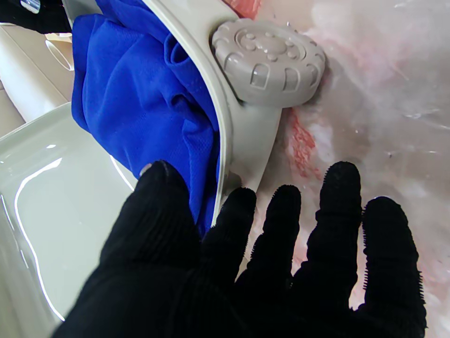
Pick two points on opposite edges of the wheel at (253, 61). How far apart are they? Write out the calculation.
Actual size ≈ 5.4 cm
Edges: (215, 57), (323, 70)
Apparent size = √((323 − 215)² + (70 − 57)²) = 109 px
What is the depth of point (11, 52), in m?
0.49
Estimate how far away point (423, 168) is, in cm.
12.5
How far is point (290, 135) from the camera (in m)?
0.19
